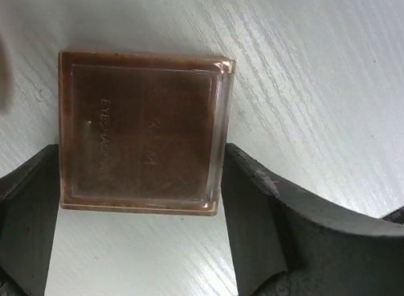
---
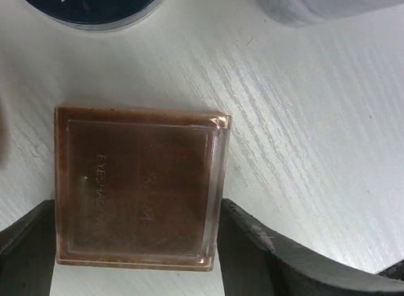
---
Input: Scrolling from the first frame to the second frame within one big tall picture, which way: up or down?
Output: up
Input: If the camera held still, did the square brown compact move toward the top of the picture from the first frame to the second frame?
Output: no
